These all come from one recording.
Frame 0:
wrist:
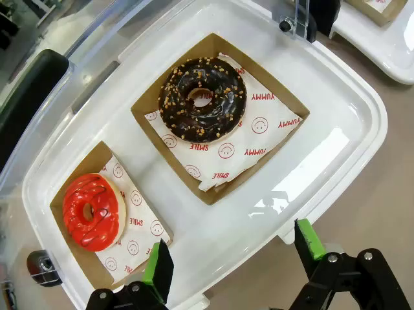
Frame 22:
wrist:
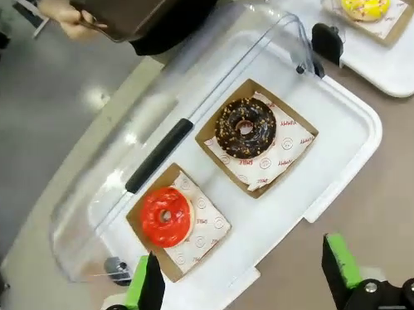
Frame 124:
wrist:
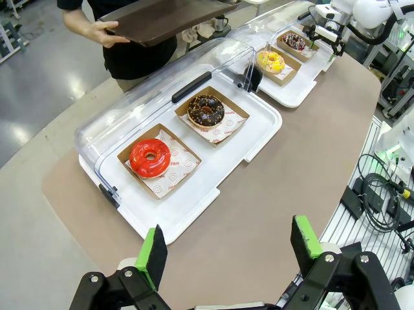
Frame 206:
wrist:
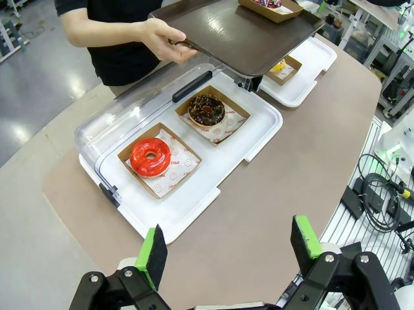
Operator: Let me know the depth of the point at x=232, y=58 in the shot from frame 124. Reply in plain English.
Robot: The picture puts the point at x=232, y=58 in the shot from frame 124 at a depth of 45.7 cm.
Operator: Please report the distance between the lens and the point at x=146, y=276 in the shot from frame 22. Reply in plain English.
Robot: The point at x=146, y=276 in the shot from frame 22 is at a depth of 11.7 cm.
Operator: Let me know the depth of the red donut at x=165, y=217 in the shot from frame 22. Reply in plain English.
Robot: The distance from the camera to the red donut at x=165, y=217 in the shot from frame 22 comes out to 46.5 cm.
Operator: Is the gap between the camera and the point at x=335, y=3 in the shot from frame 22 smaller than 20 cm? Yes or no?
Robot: No.
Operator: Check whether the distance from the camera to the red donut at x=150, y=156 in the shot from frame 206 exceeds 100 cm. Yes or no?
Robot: No.
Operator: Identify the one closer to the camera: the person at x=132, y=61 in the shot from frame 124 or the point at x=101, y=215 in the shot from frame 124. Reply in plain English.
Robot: The nearer to the camera, of the person at x=132, y=61 in the shot from frame 124 and the point at x=101, y=215 in the shot from frame 124, is the point at x=101, y=215 in the shot from frame 124.
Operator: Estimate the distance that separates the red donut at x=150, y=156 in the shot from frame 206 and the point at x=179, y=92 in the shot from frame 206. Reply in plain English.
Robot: A straight line from the red donut at x=150, y=156 in the shot from frame 206 to the point at x=179, y=92 in the shot from frame 206 would be 18.8 cm long.
